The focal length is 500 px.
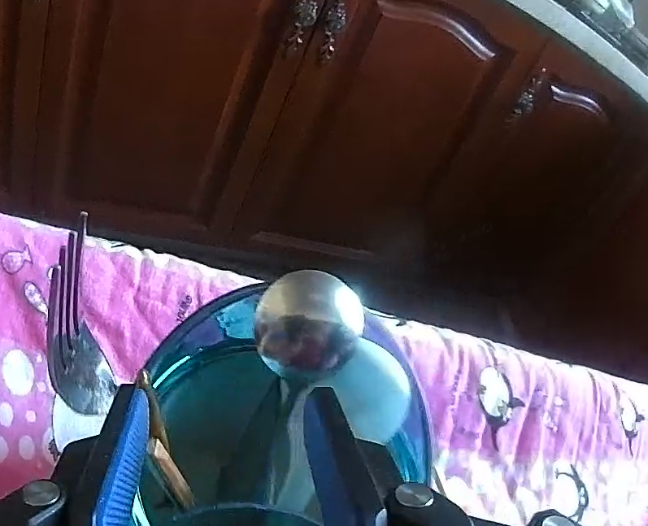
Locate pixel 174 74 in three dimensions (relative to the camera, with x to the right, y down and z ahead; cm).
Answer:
(-22.5, -30.1, 72.5)

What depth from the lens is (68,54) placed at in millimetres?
653

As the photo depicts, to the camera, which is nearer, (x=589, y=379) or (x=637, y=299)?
(x=589, y=379)

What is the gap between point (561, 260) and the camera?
118.3 centimetres

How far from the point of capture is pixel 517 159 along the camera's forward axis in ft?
3.202

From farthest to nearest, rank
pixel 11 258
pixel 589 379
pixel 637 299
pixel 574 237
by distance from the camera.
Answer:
1. pixel 574 237
2. pixel 637 299
3. pixel 589 379
4. pixel 11 258

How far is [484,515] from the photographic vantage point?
0.325 meters

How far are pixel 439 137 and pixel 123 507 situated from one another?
2.987 ft

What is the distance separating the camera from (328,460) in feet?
0.315

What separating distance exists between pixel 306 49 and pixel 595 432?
65.2 centimetres

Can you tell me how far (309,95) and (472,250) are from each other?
1.904 ft

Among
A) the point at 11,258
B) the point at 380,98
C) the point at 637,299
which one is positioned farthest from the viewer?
the point at 637,299

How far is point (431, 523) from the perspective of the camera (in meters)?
0.073

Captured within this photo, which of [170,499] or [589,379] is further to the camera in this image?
[589,379]

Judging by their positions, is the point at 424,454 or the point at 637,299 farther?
the point at 637,299

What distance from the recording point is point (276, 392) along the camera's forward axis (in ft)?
0.664

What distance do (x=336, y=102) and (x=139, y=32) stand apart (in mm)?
341

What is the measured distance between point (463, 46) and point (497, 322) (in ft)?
2.683

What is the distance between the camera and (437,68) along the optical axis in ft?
2.624

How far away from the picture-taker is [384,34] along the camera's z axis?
741 millimetres

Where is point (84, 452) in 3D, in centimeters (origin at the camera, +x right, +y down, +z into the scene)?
(-4.6, 3.7, 8.5)

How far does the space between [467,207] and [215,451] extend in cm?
96.0

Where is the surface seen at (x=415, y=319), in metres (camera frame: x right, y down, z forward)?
(0.227, 0.134, 1.209)
